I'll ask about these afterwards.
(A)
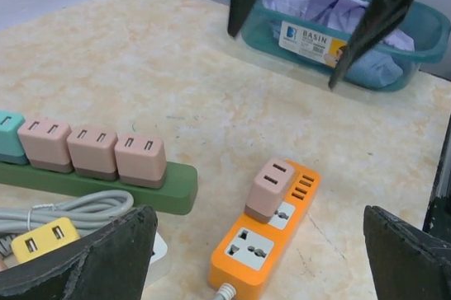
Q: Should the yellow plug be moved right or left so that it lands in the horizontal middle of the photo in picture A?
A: right
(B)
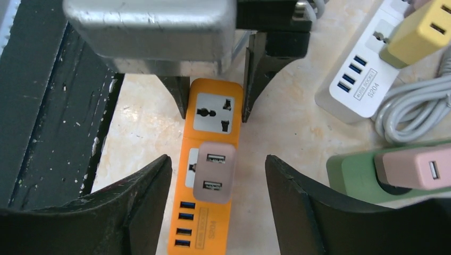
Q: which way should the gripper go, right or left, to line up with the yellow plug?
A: right
